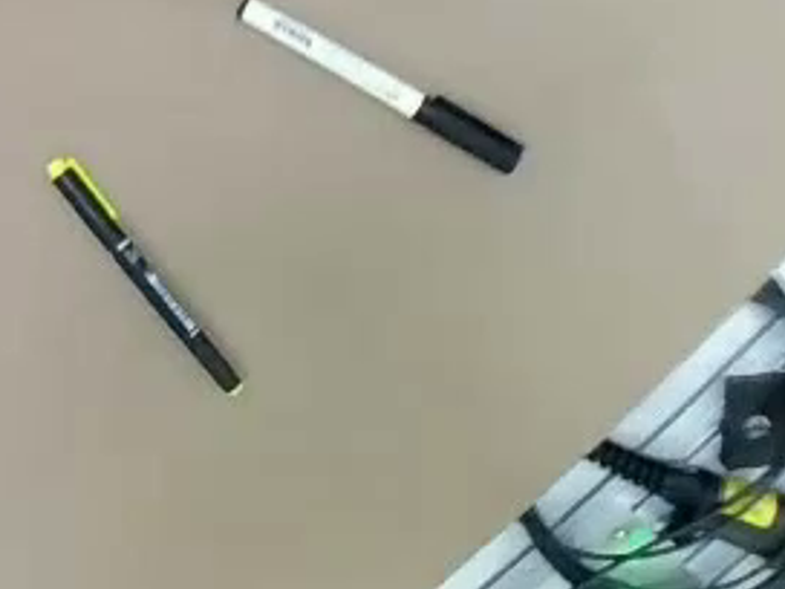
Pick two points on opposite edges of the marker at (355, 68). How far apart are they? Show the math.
Physical span ≈ 13.5 cm
Edges: (244, 5), (518, 161)
Span in pixels = √((518 − 244)² + (161 − 5)²) = 315 px
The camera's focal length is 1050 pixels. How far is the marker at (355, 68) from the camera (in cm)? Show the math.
Depth = focal length × physical span / span in pixels = 1050 × 13.5 / 315 = 45.0 cm
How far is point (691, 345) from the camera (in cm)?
46.7
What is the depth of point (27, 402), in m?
0.495
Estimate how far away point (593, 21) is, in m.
0.425
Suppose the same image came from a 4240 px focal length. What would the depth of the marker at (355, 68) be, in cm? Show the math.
Depth = focal length × physical span / span in pixels = 4240 × 13.5 / 315 = 181.7 cm
